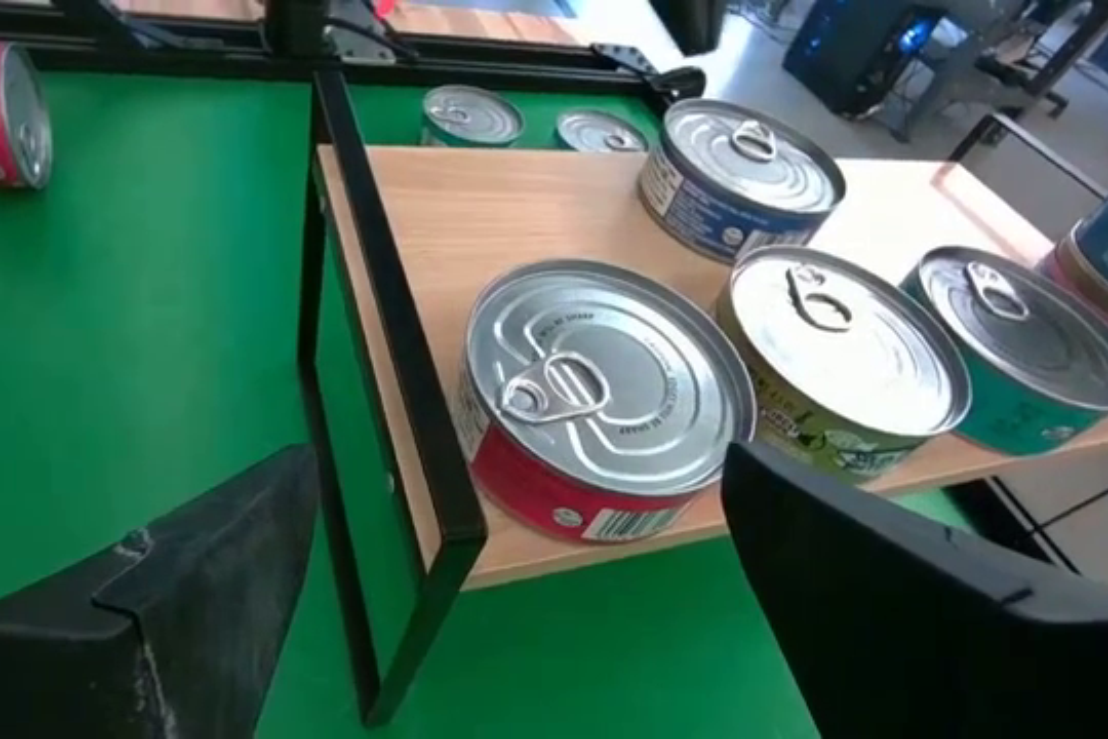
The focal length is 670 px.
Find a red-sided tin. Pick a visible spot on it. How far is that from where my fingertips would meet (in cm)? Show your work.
Where the fingertips would meet: at (537, 478), depth: about 10.9 cm
Red-sided tin: at (604, 401), depth: about 18.1 cm
Ahead = object depth - fingertip depth = 18.1 - 10.9 = 7.2 cm
Right of the fingertips: about 2.5 cm
Down from the fingertips: about -0.9 cm
Total distance = sqrt(ahead^2 + right^2 + down^2) = sqrt(7.2^2 + 2.5^2 + (-0.9)^2) = 7.7 cm
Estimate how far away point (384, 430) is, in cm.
20.3
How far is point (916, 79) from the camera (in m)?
2.94
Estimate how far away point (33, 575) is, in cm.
28.6
